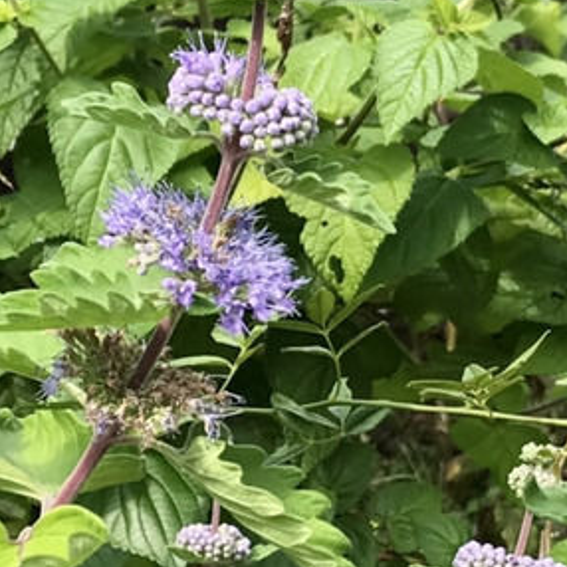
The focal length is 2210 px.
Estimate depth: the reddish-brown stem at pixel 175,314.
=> The camera is 460 millimetres from the reddish-brown stem at pixel 175,314.
